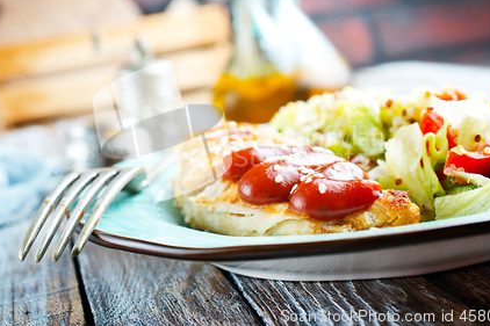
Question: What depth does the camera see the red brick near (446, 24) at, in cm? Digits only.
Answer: 110.8

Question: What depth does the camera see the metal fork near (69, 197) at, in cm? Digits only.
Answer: 30.4

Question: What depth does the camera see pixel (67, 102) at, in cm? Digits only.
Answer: 86.8

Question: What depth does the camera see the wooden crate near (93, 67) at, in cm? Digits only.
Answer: 90.1

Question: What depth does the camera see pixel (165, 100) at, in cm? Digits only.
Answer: 53.6

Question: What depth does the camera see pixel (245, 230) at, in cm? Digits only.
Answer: 28.5

